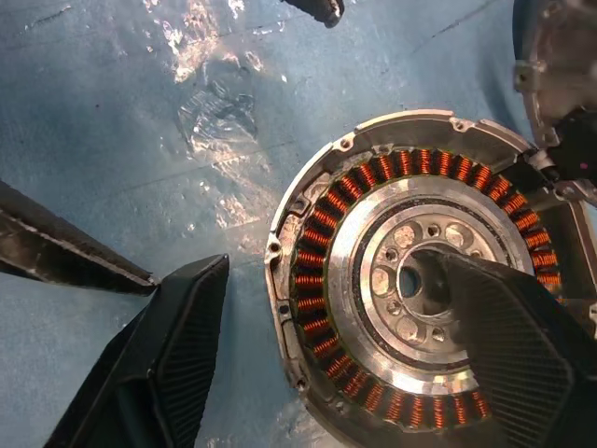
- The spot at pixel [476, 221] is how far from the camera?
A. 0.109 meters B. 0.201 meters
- A
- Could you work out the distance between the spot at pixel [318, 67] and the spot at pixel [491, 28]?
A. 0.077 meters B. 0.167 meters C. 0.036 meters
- A
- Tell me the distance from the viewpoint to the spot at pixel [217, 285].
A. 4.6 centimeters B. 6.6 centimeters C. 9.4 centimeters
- C
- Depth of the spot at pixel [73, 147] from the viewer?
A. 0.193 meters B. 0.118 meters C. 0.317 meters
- B
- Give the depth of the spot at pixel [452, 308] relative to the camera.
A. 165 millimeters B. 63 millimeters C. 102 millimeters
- C
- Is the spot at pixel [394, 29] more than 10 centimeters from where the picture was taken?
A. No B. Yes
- B
